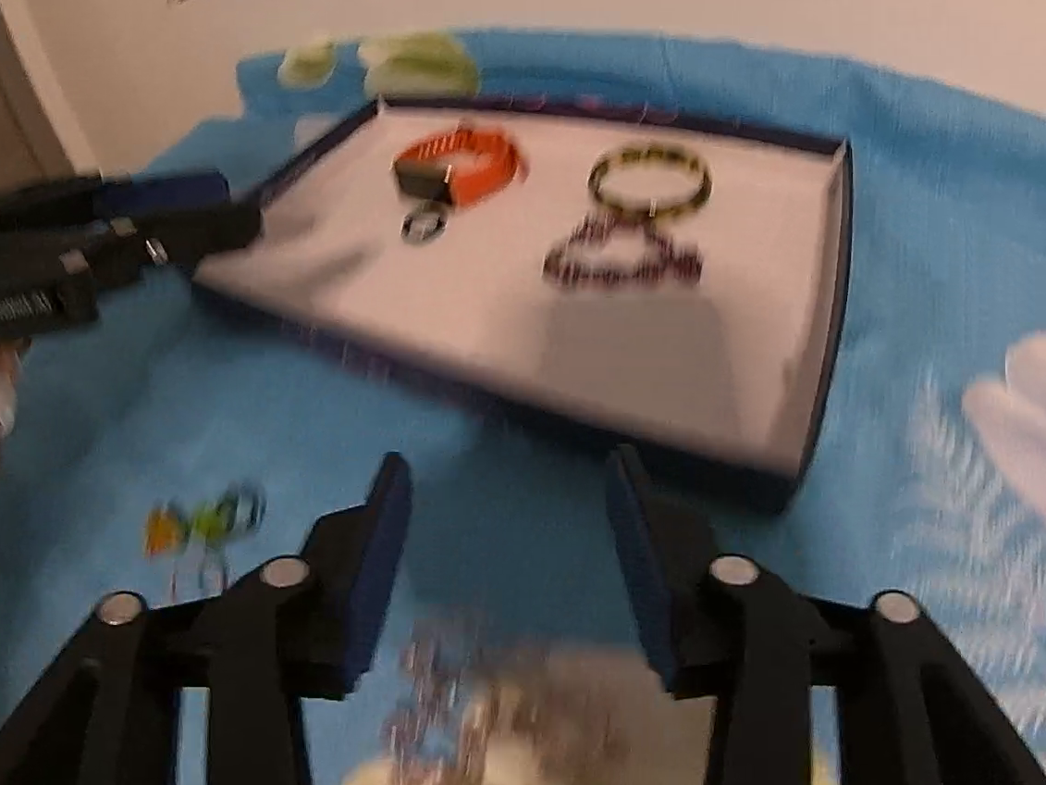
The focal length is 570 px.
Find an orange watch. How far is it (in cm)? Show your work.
Position in the image: (422, 171)
Edge pixels: (399, 188), (516, 148)
Span in pixels = sqrt((516 - 399)^2 + (188 - 148)^2) = 124 px
Actual span ≈ 6.6 cm
Distance from the camera = focal length * actual span / span in pixels = 570 * 6.6 / 124 = 30.3 cm
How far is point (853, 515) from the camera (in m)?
0.143
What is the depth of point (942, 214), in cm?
22.0
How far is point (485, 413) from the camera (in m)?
0.187
